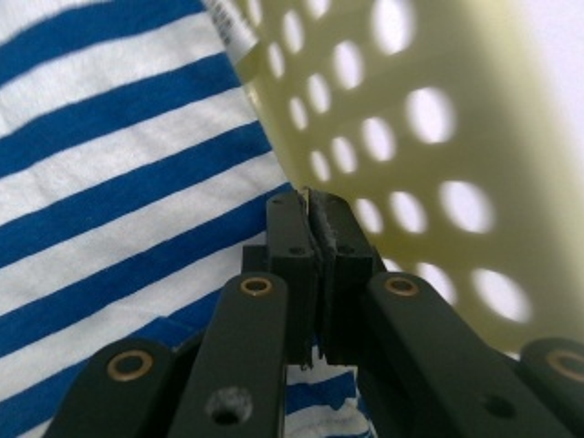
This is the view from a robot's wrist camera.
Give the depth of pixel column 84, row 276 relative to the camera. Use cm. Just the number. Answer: 8.3
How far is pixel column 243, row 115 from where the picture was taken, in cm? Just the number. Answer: 9.9
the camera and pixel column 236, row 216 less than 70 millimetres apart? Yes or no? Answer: No
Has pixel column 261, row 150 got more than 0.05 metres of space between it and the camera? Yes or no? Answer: Yes
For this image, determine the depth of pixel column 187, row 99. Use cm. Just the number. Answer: 9.1
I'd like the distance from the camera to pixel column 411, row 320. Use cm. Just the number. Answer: 6.4
